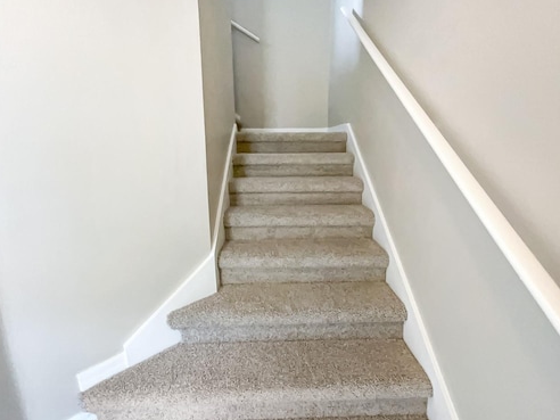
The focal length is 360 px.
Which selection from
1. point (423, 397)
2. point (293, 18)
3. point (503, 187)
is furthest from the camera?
point (293, 18)

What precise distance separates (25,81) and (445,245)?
1343 mm

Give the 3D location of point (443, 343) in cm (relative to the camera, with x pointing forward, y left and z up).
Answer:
(119, -55, -44)

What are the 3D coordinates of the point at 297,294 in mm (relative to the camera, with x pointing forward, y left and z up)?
(1606, -80, -375)

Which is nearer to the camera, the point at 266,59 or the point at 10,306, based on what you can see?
the point at 10,306

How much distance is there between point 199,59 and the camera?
1.33 m

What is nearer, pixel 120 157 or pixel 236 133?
pixel 120 157

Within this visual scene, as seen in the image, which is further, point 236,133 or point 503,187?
point 236,133

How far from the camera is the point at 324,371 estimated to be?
132 cm

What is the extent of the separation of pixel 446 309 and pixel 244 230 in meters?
1.07

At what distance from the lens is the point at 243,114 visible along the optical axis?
325 cm

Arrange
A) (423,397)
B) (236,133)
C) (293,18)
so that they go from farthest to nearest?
(293,18) > (236,133) > (423,397)

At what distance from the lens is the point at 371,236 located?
193 centimetres

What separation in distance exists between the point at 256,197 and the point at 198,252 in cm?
68

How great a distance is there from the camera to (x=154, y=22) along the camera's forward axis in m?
1.22

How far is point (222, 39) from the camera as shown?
1982 millimetres

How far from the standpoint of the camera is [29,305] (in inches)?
45.3

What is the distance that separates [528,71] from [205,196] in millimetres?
1125

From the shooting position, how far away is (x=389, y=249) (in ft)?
5.47

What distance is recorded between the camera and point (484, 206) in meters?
0.84

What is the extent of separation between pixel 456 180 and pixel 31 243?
4.08ft

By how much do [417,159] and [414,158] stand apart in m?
0.02

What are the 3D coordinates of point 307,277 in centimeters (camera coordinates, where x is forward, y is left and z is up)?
(172, -13, -32)
